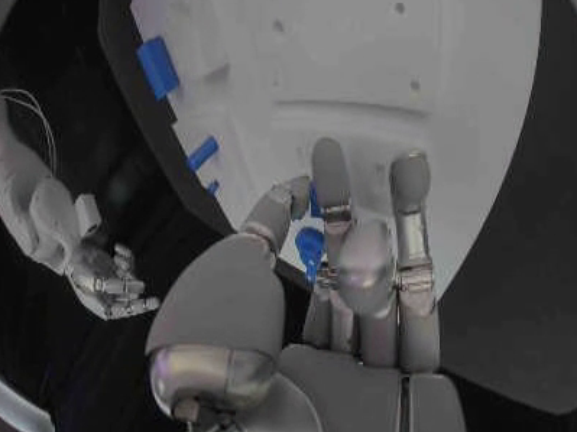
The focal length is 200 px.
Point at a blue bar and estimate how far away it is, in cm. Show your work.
Position in the image: (210, 146)
Edges: (189, 167), (216, 141)
Apparent span = √((216 − 189)² + (167 − 141)²) = 37 px
True span ≈ 3.7 cm
Distance from the camera = focal length × true span / apparent span = 200 × 3.7 / 37 = 20.0 cm
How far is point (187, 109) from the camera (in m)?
0.205
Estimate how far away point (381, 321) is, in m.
0.076
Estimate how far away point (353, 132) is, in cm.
11.3
